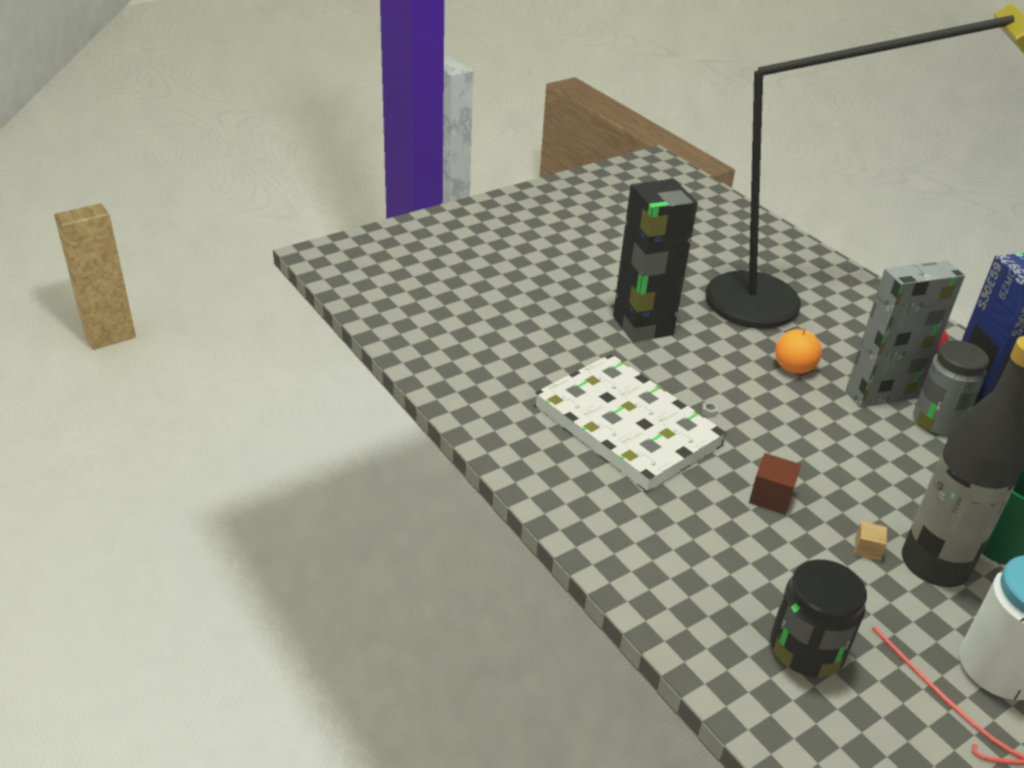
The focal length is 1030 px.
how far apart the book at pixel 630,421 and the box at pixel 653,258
Roughly 0.24 m.
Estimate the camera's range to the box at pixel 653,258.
The camera is 1.38 m from the box at pixel 653,258.
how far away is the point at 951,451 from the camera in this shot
1.05 m, roughly.
